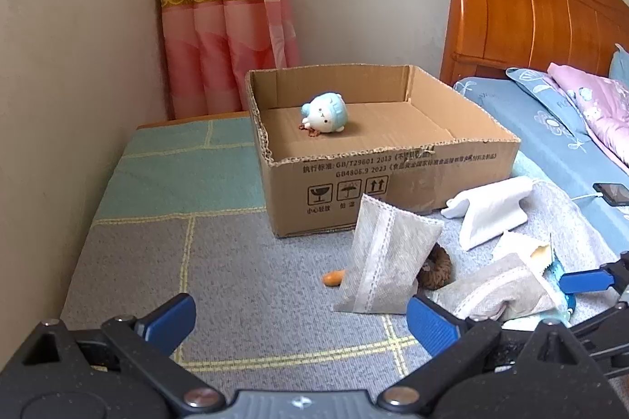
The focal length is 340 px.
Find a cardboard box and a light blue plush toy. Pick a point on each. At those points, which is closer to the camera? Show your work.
Cardboard box: pixel (387, 158), depth ~ 25.3 cm
Light blue plush toy: pixel (324, 115), depth ~ 36.8 cm
Comparison: 25.3 < 36.8
Answer: cardboard box
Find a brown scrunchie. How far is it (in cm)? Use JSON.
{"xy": [435, 273], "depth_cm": 23.9}
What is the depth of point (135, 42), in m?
0.48
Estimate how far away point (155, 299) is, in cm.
23.5
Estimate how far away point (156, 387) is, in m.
0.06
